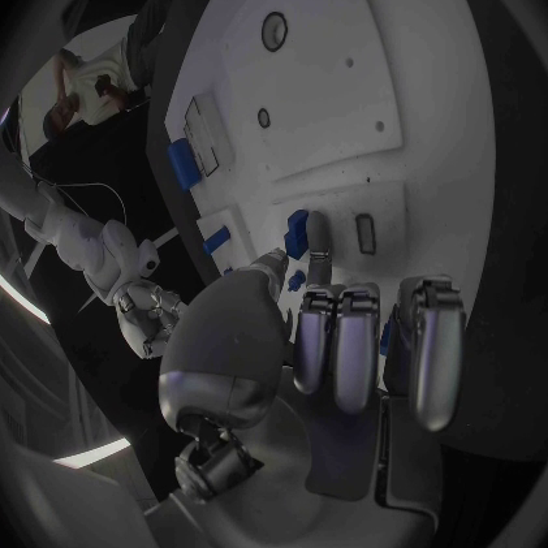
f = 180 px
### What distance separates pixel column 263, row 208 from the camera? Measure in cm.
17.8 cm, roughly.

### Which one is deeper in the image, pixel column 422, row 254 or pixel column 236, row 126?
Pixel column 236, row 126 is the farther one.

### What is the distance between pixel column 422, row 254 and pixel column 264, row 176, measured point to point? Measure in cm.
Around 13.0 cm, point to point.

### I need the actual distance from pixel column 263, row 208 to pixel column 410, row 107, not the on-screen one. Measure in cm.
Estimated: 14.5 cm.

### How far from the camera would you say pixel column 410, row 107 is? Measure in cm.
Close to 5.6 cm.

